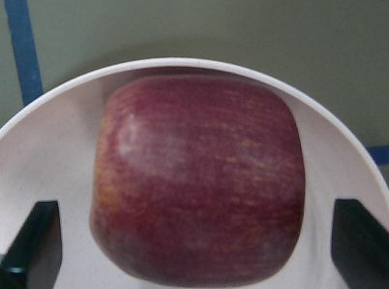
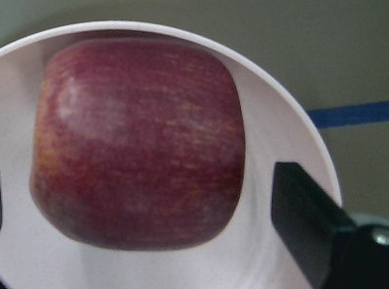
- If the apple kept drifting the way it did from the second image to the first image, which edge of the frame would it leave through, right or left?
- Right.
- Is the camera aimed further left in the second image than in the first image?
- No.
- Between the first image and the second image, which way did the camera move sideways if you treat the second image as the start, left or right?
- Left.
